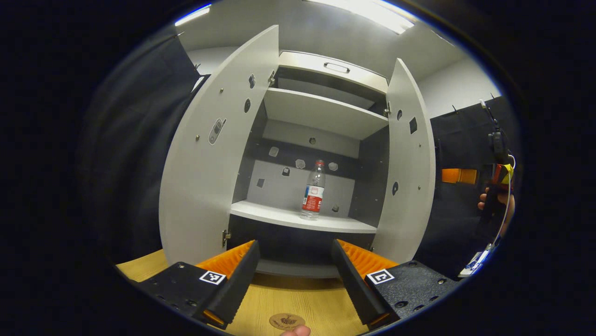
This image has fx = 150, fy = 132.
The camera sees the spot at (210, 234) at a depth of 9.9 inches.
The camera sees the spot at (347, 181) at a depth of 27.3 inches.
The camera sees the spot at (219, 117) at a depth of 8.6 inches.
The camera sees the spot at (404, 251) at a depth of 9.7 inches.
